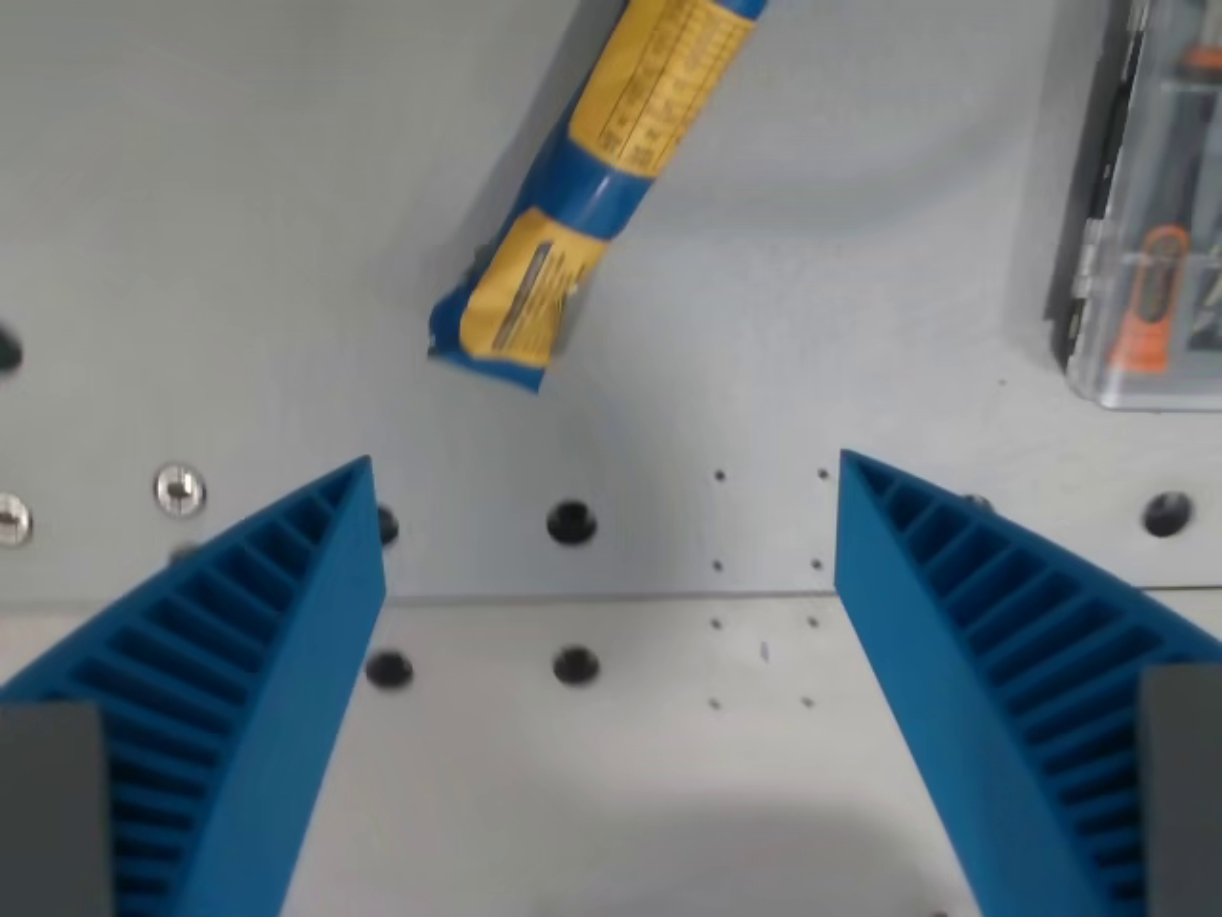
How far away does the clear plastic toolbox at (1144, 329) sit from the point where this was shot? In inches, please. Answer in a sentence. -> The image puts the clear plastic toolbox at (1144, 329) at a depth of 14.4 inches.
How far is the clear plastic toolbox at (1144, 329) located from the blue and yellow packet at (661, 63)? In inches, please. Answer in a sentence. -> The estimated distance from the blue and yellow packet at (661, 63) to the clear plastic toolbox at (1144, 329) is 6.9 inches.
